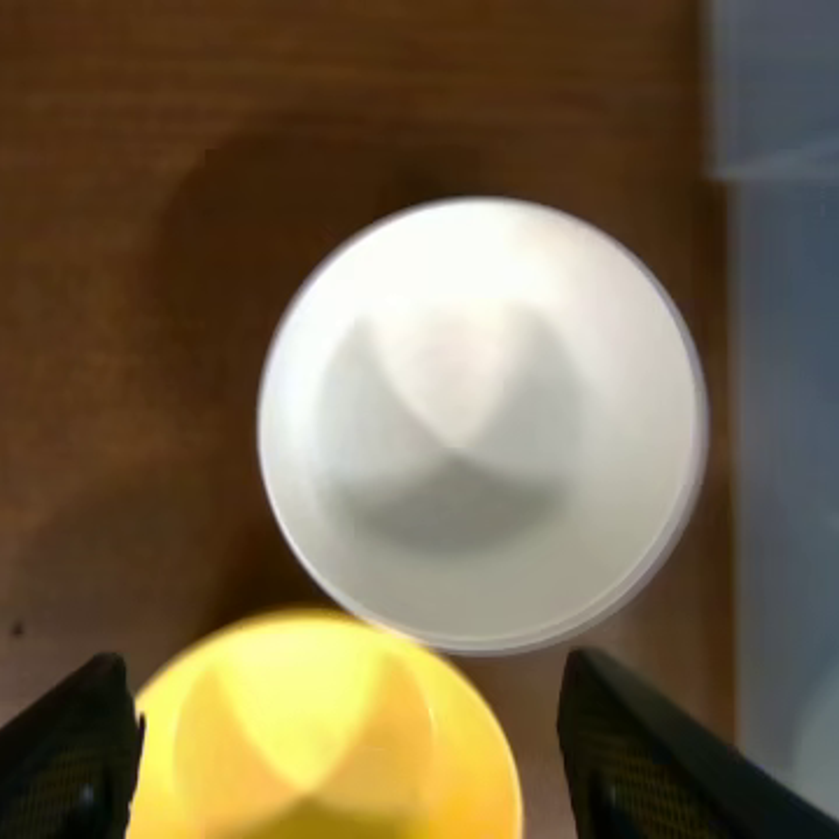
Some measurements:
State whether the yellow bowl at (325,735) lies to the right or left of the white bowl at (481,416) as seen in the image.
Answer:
left
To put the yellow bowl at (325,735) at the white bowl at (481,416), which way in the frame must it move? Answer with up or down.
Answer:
up
